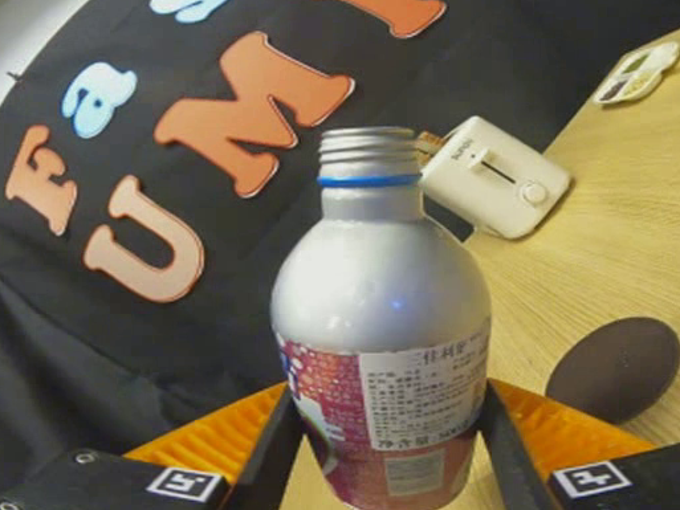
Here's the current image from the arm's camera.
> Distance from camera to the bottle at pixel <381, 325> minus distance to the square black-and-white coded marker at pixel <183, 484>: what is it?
2.6cm
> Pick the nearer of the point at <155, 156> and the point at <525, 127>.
the point at <525, 127>
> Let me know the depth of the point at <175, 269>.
103.3cm
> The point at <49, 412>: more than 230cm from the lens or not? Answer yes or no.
no
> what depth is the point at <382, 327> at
10.2cm
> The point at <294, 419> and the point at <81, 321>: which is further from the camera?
the point at <81, 321>
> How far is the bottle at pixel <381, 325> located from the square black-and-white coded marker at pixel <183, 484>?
6.3cm
